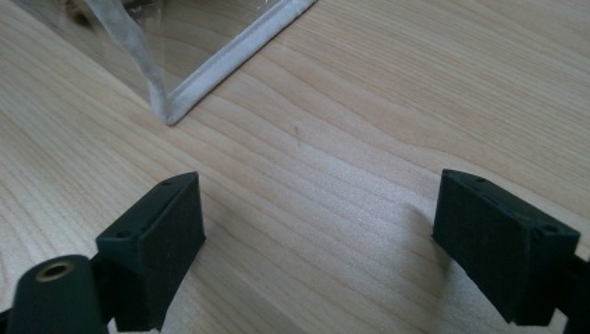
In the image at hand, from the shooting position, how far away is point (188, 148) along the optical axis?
122 millimetres

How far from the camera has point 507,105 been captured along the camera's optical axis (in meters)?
0.133

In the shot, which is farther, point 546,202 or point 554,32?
point 554,32

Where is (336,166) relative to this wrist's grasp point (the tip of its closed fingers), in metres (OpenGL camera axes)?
(0.007, 0.007, -0.006)

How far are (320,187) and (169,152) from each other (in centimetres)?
6.2

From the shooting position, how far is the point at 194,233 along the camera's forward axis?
0.275 feet

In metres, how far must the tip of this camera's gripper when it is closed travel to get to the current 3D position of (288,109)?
0.038

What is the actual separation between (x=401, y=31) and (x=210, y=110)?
104mm

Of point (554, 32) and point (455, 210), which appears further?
point (554, 32)

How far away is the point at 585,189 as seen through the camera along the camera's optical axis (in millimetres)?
114

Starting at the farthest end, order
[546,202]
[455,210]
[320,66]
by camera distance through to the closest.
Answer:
[320,66] > [546,202] > [455,210]

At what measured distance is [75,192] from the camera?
0.113 meters

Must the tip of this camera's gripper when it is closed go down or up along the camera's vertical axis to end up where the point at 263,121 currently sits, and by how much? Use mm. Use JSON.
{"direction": "up", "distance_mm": 26}

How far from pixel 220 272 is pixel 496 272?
0.256 feet

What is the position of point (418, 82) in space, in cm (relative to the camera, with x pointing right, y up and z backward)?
(5.7, 3.9, -13.8)

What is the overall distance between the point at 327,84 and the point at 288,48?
0.097 feet

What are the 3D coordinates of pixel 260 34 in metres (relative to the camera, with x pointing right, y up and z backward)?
(-0.016, 0.064, -0.146)

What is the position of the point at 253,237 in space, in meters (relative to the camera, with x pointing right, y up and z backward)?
(-0.014, -0.025, -0.106)

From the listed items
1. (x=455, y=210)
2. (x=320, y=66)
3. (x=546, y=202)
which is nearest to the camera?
(x=455, y=210)

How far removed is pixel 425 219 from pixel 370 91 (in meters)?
0.061

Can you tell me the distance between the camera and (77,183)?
115 mm

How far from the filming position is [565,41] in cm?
15.1

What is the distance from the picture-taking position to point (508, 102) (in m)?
0.133

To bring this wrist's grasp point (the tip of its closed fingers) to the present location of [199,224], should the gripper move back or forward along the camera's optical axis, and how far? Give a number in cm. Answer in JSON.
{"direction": "back", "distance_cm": 2.5}

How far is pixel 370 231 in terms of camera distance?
10.7 cm

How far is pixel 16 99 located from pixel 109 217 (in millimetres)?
78
